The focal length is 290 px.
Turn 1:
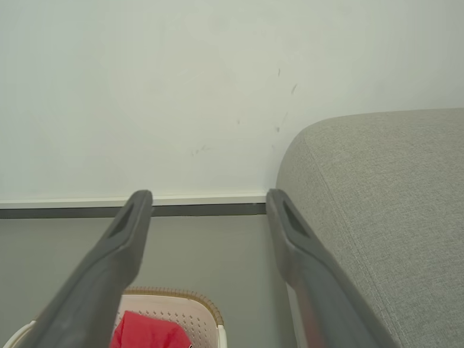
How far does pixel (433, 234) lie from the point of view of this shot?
26 cm

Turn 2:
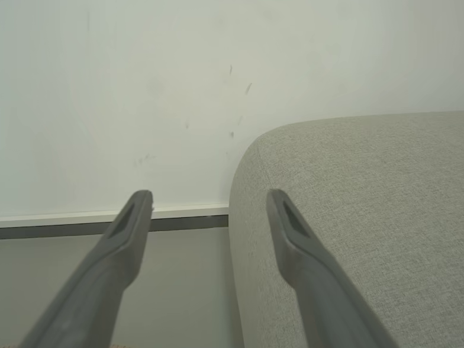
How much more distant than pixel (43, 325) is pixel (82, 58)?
43 cm

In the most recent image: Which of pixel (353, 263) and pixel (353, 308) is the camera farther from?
pixel (353, 263)

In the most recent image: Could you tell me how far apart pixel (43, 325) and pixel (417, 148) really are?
38 cm

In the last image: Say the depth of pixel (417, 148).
33 cm

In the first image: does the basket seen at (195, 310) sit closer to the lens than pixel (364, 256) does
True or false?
false

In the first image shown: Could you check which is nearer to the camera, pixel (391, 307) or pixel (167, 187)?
pixel (391, 307)

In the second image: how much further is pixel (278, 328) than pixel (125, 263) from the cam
15 cm

